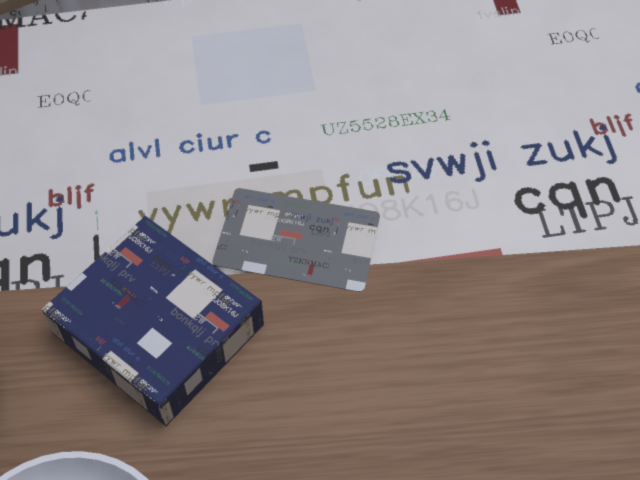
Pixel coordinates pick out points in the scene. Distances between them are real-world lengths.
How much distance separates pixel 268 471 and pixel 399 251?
147 mm

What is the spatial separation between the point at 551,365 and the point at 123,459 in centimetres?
22.4

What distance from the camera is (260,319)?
1.759ft

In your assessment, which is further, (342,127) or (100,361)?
(342,127)

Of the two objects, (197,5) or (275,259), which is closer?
(275,259)

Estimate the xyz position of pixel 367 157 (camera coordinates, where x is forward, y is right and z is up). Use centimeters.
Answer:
(60.9, 2.8, 4.9)

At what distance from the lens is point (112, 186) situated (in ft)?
1.960

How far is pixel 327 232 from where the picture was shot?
1.894 feet

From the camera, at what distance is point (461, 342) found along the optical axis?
54.0 cm

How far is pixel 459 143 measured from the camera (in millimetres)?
615

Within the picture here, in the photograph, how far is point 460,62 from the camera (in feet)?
2.135

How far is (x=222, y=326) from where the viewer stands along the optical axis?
514mm

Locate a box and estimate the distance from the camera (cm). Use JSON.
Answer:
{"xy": [155, 318], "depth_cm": 51.6}

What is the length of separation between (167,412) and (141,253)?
0.087 metres

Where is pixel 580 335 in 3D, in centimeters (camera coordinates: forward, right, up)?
(54.3, 13.8, -5.1)

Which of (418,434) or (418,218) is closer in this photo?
(418,434)

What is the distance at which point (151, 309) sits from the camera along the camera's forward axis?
0.519m

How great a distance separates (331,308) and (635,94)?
24.4cm
